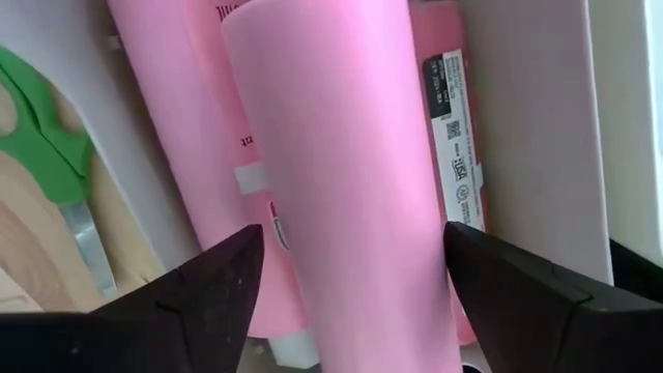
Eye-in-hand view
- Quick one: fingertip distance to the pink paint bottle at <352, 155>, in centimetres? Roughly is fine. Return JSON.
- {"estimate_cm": 4}
